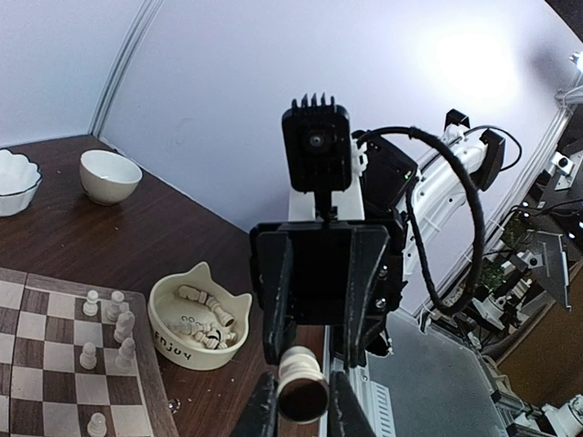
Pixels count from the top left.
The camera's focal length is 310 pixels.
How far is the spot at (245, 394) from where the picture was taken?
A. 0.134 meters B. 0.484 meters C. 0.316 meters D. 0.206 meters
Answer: C
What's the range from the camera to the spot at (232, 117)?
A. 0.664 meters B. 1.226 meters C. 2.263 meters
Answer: A
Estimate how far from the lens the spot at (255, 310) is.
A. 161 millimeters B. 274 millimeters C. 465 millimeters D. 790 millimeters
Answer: C
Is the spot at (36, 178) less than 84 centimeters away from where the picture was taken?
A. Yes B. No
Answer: A
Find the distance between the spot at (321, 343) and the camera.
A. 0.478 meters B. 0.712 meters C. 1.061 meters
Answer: A
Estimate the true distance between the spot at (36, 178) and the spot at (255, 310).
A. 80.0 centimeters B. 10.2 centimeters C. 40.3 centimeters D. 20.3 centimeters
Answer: C
